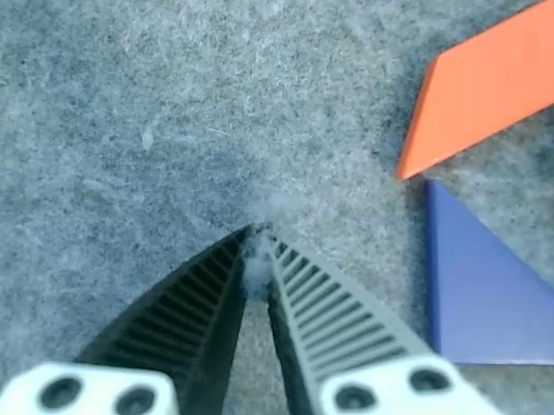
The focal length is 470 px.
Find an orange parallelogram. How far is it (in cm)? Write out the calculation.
Location: (501, 73)
Edge pixels: (477, 35), (521, 120)
Size in pixels = √((521 − 477)² + (120 − 35)²) = 96 px
Actual size ≈ 2.4 cm
Depth = focal length × actual size ÷ size in pixels = 470 × 2.4 ÷ 96 = 11.8 cm
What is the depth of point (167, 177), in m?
0.135
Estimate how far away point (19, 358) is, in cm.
13.4
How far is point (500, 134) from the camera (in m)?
0.129
